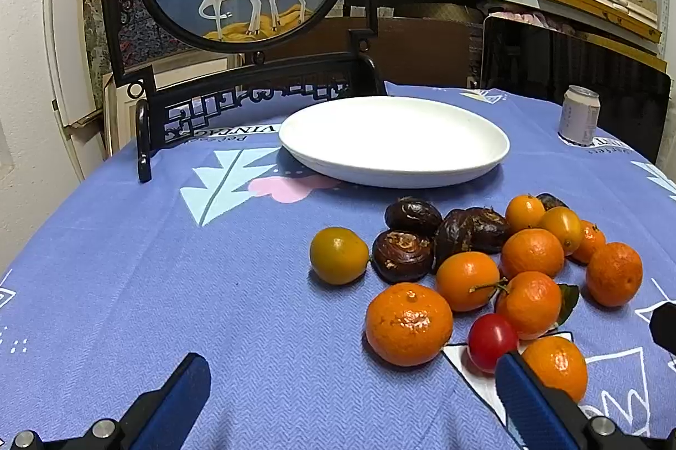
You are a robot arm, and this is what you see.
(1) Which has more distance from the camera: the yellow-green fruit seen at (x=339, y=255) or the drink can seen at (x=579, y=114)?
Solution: Looks like the drink can.
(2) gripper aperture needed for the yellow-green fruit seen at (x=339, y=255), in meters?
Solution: Around 0.037 m, I'd say.
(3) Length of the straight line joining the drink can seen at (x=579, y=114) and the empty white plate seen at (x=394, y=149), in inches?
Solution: Roughly 12.9 in.
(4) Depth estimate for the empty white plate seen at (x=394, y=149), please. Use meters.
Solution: That's 0.374 m.
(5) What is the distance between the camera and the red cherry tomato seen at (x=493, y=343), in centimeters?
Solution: The red cherry tomato seen at (x=493, y=343) sits about 15.8 cm away.
